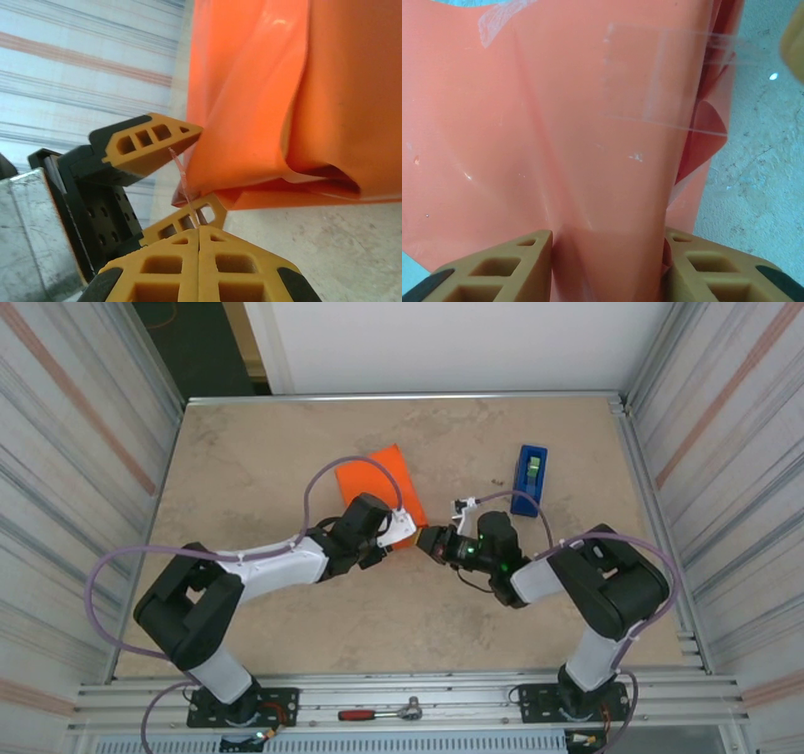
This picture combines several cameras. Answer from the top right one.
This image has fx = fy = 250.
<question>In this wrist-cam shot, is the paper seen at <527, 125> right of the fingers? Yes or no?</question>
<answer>no</answer>
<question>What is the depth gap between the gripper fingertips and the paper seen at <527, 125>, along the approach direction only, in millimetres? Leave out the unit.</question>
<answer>34</answer>
